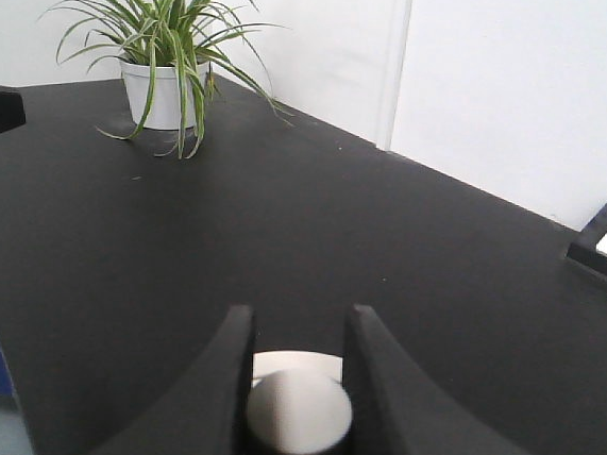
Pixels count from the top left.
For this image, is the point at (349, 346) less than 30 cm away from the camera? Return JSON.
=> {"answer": true}
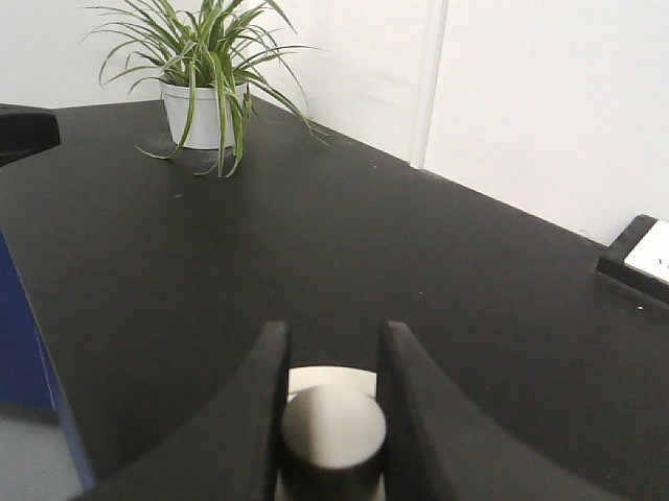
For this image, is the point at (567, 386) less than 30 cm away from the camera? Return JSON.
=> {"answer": false}
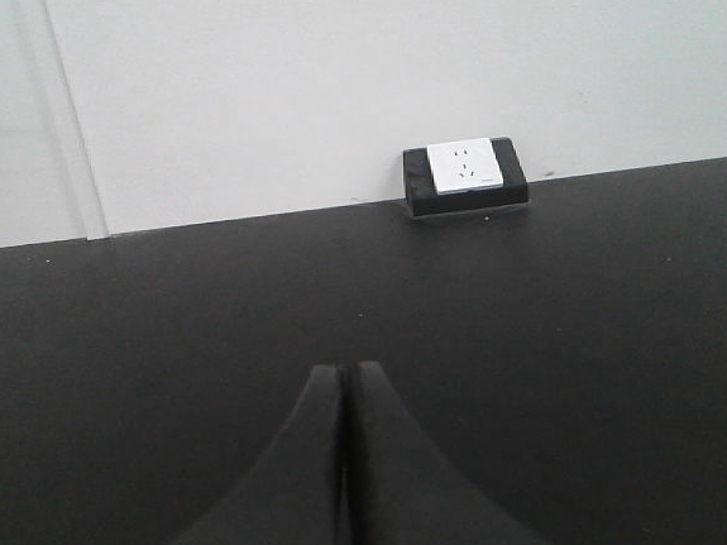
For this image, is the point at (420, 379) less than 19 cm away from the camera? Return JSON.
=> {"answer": false}
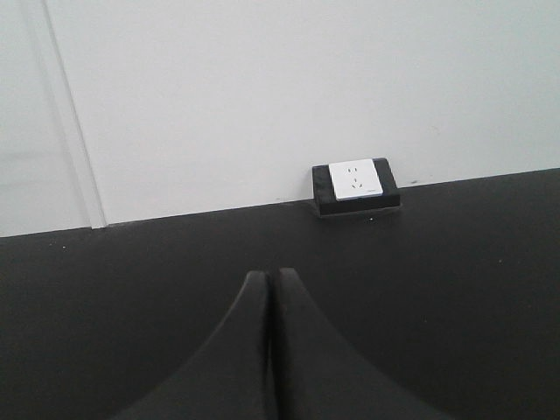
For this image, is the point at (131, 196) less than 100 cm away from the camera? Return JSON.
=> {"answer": true}
